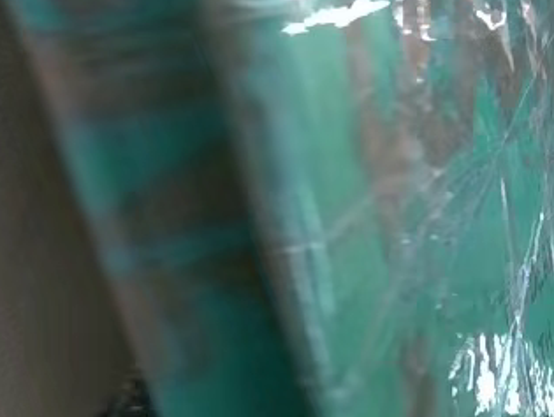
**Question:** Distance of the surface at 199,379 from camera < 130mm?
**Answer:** yes

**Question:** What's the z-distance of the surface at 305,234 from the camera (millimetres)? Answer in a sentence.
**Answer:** From where the picture was taken, the surface at 305,234 is about 61mm away.

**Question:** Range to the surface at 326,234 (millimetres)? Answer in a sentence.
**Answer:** The surface at 326,234 appears at a camera distance of 63mm.

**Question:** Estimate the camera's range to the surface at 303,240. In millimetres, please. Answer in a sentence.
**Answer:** The distance from the camera to the surface at 303,240 is 60mm.

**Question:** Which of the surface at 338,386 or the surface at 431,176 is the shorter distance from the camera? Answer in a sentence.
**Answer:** Of the two, the surface at 338,386 and the surface at 431,176, the one nearest the camera is the surface at 338,386.

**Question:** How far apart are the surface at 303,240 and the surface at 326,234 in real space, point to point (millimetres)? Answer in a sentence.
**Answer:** The segment joining the surface at 303,240 and the surface at 326,234 has a length of 3mm.

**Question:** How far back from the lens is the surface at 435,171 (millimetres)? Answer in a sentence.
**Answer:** The camera depth at the surface at 435,171 is 85mm.

